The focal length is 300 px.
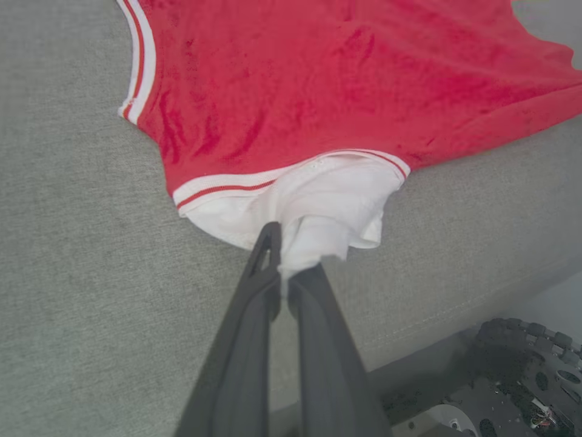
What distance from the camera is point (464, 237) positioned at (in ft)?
0.795

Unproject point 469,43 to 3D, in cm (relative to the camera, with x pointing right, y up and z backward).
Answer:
(18.2, 17.8, -28.8)

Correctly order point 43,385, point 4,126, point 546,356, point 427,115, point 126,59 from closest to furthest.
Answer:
point 43,385 → point 4,126 → point 126,59 → point 427,115 → point 546,356

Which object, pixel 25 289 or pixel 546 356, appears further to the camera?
pixel 546 356

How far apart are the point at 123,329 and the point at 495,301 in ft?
0.951

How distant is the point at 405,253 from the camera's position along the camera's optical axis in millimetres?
226

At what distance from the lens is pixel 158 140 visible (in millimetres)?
200

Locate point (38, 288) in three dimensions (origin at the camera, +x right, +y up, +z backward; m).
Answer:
(-0.142, -0.040, -0.167)

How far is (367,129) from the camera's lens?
0.770 ft

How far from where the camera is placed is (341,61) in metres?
0.248

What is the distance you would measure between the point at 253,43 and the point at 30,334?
249 millimetres

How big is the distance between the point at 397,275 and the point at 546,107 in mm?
217

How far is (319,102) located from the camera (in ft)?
0.770

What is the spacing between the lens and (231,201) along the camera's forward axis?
0.190 m

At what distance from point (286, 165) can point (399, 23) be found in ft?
0.662

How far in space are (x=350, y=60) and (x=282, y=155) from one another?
0.112 m

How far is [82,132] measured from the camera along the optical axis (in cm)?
19.5

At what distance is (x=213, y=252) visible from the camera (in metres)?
0.193

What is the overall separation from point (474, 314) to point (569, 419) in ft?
1.192

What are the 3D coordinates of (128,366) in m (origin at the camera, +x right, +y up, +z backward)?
(-0.092, -0.084, -0.171)

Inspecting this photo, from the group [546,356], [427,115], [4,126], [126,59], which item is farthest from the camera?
[546,356]

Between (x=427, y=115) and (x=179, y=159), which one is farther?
(x=427, y=115)

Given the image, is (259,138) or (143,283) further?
(259,138)
